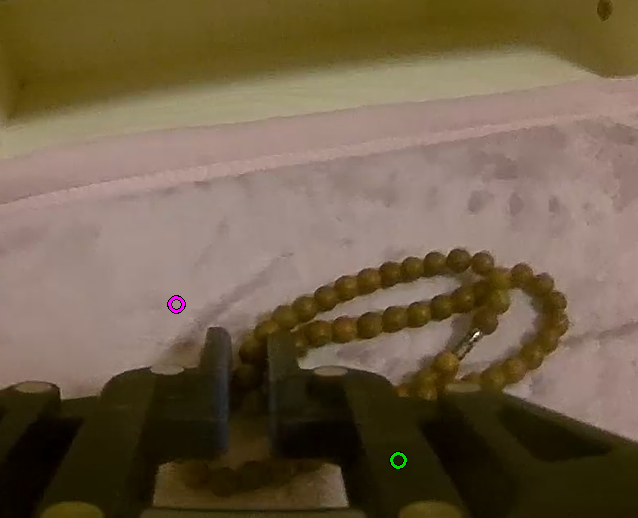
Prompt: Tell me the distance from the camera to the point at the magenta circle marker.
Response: It's about 18.9 centimetres away.

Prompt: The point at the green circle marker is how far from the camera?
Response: The camera is 7.7 centimetres from the point at the green circle marker.

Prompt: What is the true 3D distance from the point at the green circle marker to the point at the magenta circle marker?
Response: The distance is about 12.5 centimetres.

